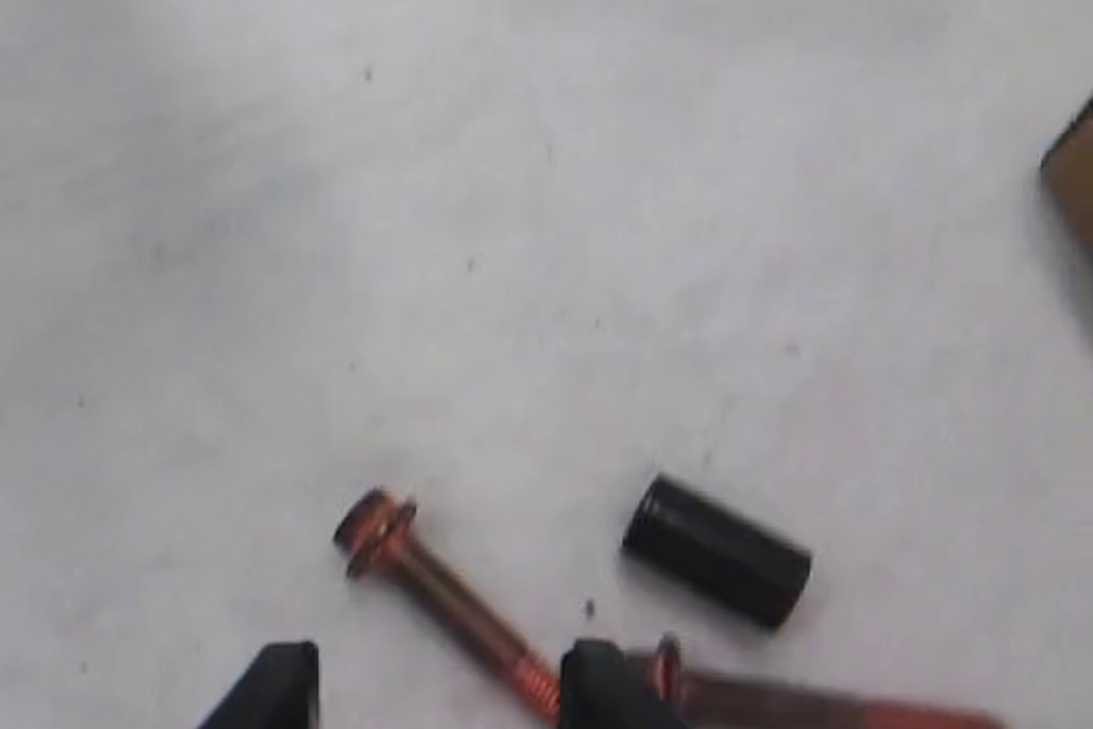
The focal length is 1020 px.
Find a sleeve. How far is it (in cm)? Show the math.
Position in the image: (717, 552)
Edges: (636, 508), (798, 597)
Size in the image = √((798 − 636)² + (597 − 508)²) = 185 px
Actual size ≈ 3.5 cm
Depth = focal length × actual size ÷ size in the image = 1020 × 3.5 ÷ 185 = 19.3 cm
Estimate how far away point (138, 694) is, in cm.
21.4
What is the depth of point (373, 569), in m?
0.212
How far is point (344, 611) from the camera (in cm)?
21.6
